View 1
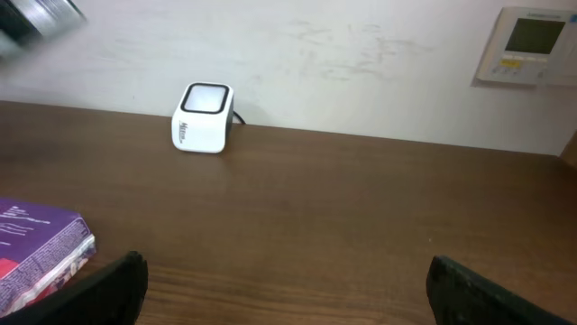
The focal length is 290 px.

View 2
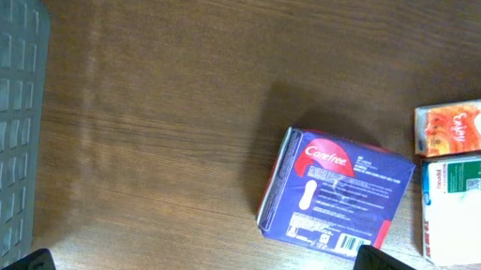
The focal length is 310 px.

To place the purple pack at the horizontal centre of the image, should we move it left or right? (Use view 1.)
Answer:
right
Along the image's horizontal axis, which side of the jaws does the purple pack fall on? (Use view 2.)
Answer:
right
